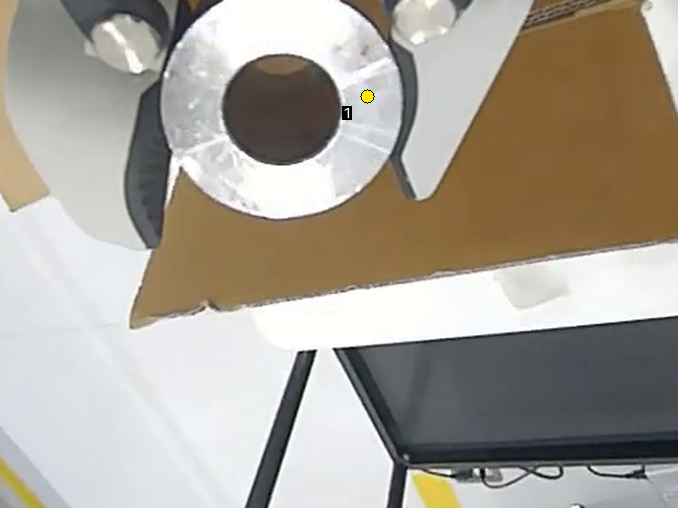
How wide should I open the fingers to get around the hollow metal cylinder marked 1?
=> 3.6cm
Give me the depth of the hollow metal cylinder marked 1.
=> 10.5cm
